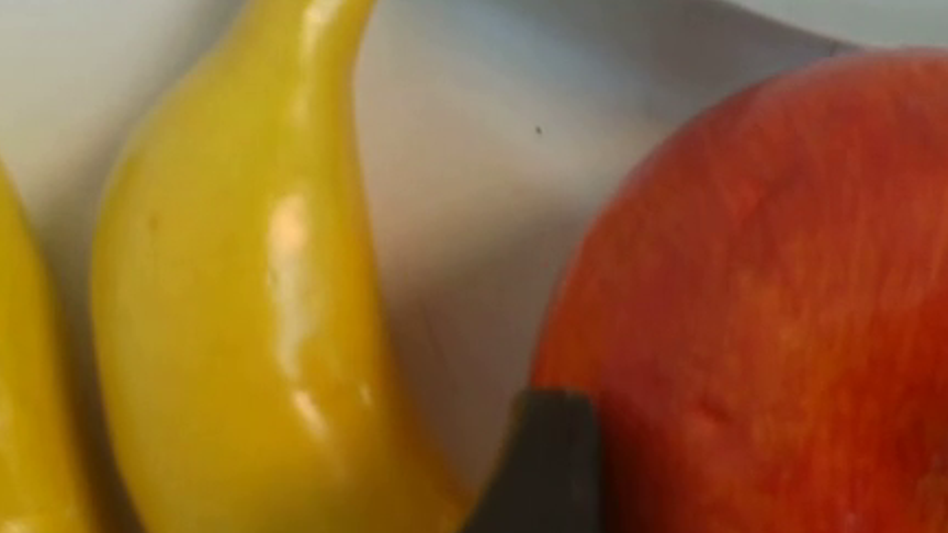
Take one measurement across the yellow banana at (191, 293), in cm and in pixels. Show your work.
Actual size ≈ 3.2 cm
Opposite edges: (92, 302), (374, 278)
Size in pixels = √((374 - 92)² + (302 - 278)²) = 283 px
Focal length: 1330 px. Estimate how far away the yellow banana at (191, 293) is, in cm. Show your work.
Depth = focal length · actual size / size in pixels = 1330 · 3.2 / 283 = 15.0 cm
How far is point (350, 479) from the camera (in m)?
0.15
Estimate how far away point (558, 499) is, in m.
0.09
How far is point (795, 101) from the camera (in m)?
0.11
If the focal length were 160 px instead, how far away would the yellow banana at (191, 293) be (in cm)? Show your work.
Depth = focal length · actual size / size in pixels = 160 · 3.2 / 283 = 1.8 cm
